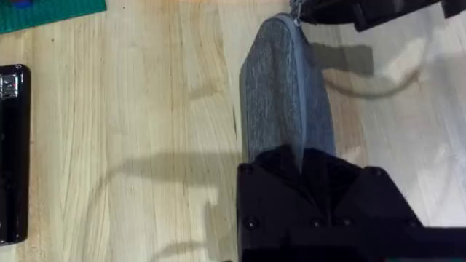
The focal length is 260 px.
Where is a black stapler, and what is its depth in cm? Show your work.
Location: (13, 152)
Edge pixels: (15, 64), (15, 243)
Apparent size = 243 - 64 = 179 px
Actual size ≈ 18.3 cm
Distance = focal length · actual size / apparent size = 260 · 18.3 / 179 = 26.6 cm
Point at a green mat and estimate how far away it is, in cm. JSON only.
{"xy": [50, 13], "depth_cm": 30.7}
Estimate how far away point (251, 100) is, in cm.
24.7
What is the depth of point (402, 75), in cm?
30.0
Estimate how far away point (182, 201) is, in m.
0.270
